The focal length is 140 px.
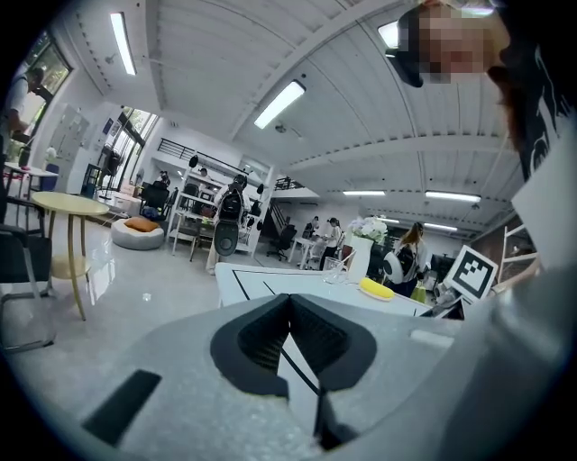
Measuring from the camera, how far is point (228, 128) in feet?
8.97

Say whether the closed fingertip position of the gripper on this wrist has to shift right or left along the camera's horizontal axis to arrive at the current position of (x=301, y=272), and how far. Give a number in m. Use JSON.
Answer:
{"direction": "right", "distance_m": 0.050}

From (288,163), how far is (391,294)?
13.821 feet

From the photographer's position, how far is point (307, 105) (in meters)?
1.73

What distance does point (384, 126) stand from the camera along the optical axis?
1.57 metres

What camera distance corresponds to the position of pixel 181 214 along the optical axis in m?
2.17

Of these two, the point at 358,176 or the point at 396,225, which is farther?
the point at 396,225

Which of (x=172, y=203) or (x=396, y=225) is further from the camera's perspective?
(x=396, y=225)

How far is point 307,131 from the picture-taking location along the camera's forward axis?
2377mm

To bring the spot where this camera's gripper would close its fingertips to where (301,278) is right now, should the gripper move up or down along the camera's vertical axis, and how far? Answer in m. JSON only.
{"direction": "down", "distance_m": 0.143}

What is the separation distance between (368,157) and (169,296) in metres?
3.97

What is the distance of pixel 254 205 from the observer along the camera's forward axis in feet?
10.33

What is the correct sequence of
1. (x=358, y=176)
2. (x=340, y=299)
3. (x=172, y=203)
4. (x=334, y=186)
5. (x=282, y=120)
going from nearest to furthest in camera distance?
(x=340, y=299)
(x=282, y=120)
(x=172, y=203)
(x=358, y=176)
(x=334, y=186)

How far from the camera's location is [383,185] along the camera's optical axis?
323.7cm

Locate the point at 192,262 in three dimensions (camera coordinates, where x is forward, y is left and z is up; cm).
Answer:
(199.0, 162.2, -61.0)

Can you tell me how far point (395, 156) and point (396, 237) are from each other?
4310mm

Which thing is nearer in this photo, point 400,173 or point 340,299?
point 340,299

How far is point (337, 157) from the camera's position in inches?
107.67

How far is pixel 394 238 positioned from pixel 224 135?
713.7cm

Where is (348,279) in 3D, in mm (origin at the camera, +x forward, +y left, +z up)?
(642, -312, -274)

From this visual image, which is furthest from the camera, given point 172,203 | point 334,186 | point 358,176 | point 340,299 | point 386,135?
point 334,186

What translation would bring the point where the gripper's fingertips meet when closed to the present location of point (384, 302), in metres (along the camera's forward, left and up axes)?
(0.332, -0.384, -0.254)

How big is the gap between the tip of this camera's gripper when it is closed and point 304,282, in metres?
0.38

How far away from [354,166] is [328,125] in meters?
1.34

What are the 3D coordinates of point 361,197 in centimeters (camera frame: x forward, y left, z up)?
(465.3, -272.1, 108.8)

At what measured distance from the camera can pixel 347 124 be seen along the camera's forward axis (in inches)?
73.43

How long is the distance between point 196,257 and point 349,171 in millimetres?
4054
